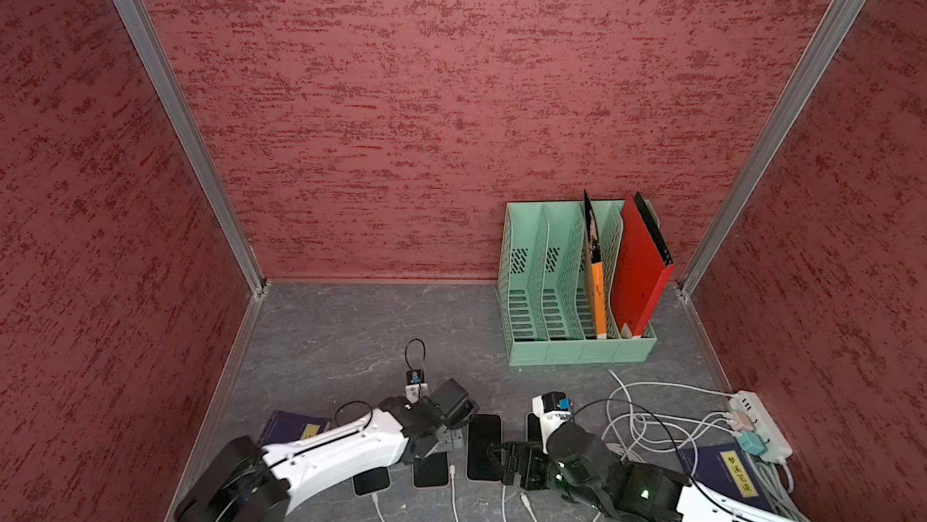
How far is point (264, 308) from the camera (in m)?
1.196
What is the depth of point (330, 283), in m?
1.231
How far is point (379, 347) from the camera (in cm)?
109.6
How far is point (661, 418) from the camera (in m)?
0.967
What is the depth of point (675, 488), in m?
0.542
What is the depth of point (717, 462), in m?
0.910
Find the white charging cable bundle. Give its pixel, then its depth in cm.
(641, 417), 93.8 cm
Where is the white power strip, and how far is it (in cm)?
(777, 448), 90.0 cm
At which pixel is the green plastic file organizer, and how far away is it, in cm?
(548, 316), 115.5 cm
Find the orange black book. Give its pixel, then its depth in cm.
(596, 289), 89.3 cm
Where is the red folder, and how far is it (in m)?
(647, 271), 0.861 m
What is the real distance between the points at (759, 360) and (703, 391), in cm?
13.7
